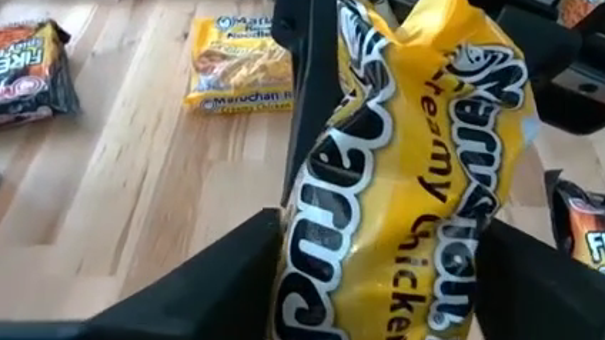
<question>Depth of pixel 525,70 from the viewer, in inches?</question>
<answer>The camera is 3.3 in from pixel 525,70.</answer>
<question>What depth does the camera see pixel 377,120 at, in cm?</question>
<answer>Roughly 8.0 cm from the viewpoint.</answer>
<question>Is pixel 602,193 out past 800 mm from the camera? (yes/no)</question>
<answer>no</answer>
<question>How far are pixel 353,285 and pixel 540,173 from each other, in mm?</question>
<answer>Best guess: 325 mm.</answer>
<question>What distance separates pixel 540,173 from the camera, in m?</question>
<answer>Somewhere near 0.351 m.</answer>
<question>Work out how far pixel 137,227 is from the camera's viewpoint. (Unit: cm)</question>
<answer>Its depth is about 32.9 cm.</answer>
